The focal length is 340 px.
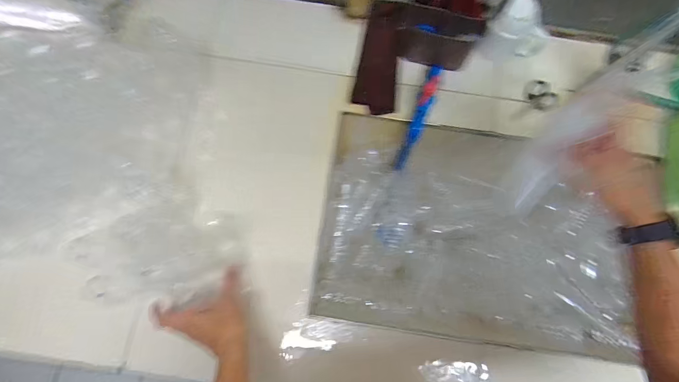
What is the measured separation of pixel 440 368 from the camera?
59.7 cm

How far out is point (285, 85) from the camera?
0.74m

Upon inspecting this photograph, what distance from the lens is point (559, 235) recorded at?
2.485ft

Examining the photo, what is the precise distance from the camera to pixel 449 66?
710 mm

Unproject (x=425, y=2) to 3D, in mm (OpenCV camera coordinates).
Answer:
(158, -347, 623)

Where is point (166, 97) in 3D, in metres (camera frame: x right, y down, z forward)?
(-0.321, -0.174, 0.654)

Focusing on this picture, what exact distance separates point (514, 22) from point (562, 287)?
537 millimetres

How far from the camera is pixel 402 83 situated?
697 mm

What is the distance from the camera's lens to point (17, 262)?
611 millimetres

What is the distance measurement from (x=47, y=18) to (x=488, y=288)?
1143 millimetres

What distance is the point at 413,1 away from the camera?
0.63 meters

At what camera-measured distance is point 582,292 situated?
2.172ft

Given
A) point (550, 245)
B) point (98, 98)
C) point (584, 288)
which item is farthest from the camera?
point (550, 245)

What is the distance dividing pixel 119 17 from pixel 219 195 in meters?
0.38

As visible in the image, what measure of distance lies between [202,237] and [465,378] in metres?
0.53

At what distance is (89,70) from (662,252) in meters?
0.82

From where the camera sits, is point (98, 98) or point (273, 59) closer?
point (98, 98)

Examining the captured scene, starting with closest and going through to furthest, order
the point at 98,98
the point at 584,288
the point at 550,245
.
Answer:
the point at 98,98 → the point at 584,288 → the point at 550,245

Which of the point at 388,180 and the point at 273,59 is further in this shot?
the point at 388,180

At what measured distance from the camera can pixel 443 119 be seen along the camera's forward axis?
74.3cm

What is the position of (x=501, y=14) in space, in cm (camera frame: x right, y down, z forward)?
(30.4, -33.1, 62.9)

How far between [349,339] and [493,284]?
1.115ft
